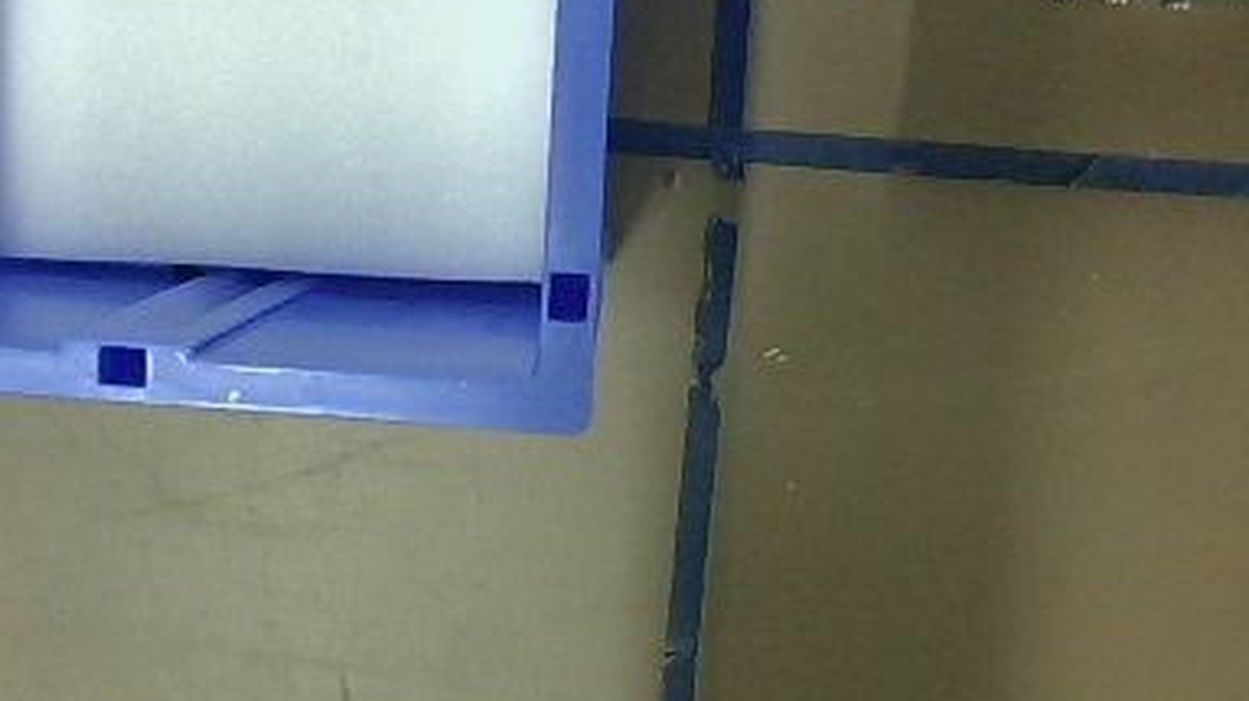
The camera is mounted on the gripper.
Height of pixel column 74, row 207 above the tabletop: 3.6 cm
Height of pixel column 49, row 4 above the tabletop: 3.4 cm
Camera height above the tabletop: 45.1 cm
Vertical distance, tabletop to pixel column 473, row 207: 3.4 cm
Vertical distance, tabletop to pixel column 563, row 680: 0.0 cm
